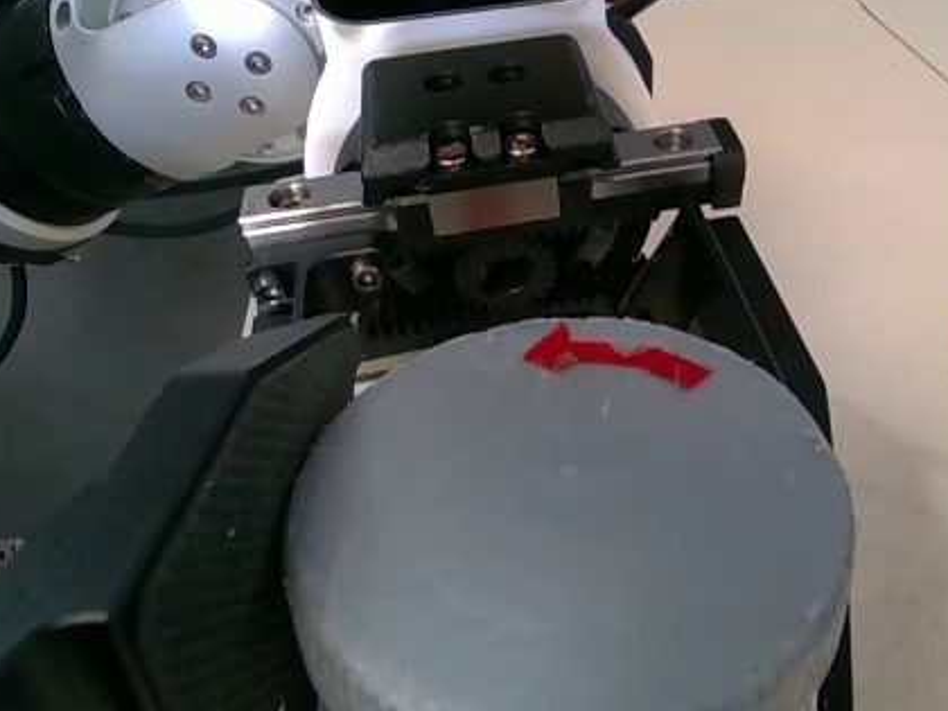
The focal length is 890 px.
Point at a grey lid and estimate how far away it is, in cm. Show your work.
Pixel: (572, 583)
Opposite edges: (287, 568), (849, 568)
Size in the image = 849 - 287 = 562 px
Actual size ~ 4.7 cm
Depth = focal length * actual size / size in the image = 890 * 4.7 / 562 = 7.4 cm
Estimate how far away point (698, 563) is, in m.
0.075
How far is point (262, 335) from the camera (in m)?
0.086
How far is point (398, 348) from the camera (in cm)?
14.5
